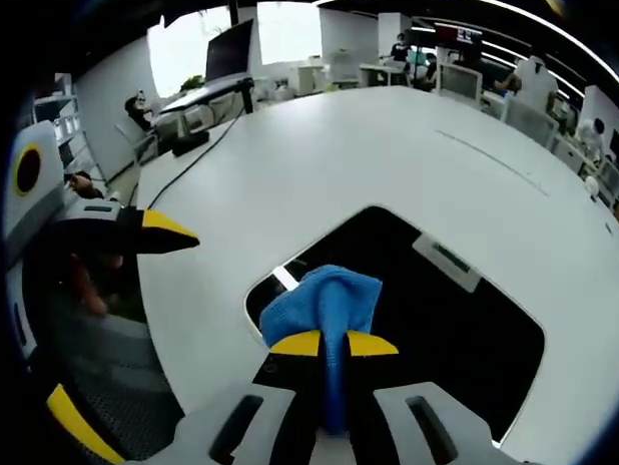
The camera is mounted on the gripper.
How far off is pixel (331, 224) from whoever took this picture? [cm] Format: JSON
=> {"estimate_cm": 20.1}
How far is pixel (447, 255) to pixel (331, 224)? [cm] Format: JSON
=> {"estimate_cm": 11.2}
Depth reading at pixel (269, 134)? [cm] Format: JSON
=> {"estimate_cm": 38.9}
